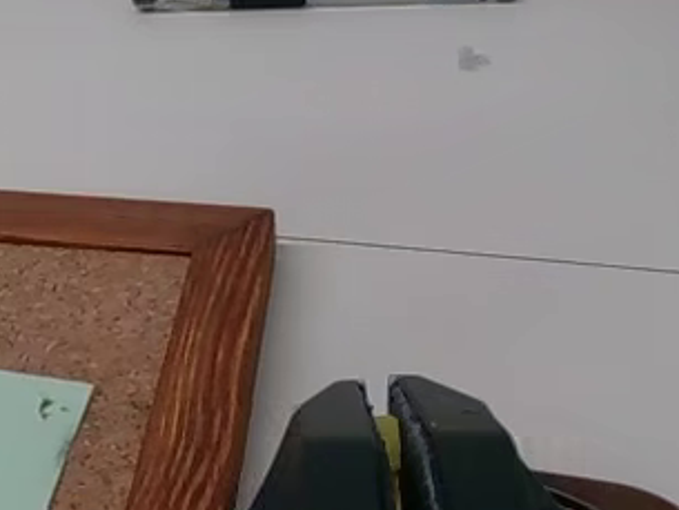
In camera coordinates, pixel x=241, y=337 has a depth of 0.19 meters.
In camera coordinates, pixel x=488, y=315 has a depth of 0.22 meters.
In camera coordinates, pixel x=513, y=243 has a depth of 0.24 meters.
In camera coordinates, pixel x=161, y=324 has a depth of 0.19 meters.
In camera coordinates, pixel x=237, y=190 has a depth of 0.25 meters.
In camera coordinates, pixel x=537, y=5 has a depth of 0.36 meters.
The z-distance from the camera to pixel x=290, y=379 is 0.20 meters.
